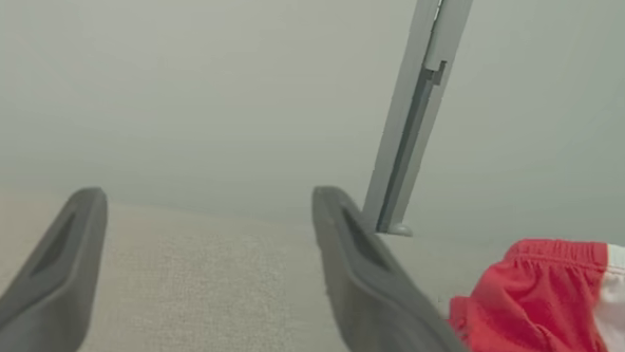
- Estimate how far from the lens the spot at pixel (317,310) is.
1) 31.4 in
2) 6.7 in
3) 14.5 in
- 3)
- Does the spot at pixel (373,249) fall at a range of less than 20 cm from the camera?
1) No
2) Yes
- 2)
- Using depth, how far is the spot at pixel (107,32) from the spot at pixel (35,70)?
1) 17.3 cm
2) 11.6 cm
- 2)
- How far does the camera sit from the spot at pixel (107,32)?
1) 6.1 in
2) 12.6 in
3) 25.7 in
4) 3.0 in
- 3)
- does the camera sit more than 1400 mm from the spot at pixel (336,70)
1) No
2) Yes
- 1)
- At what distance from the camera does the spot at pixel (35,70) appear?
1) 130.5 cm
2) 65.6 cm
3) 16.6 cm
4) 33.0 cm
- 2)
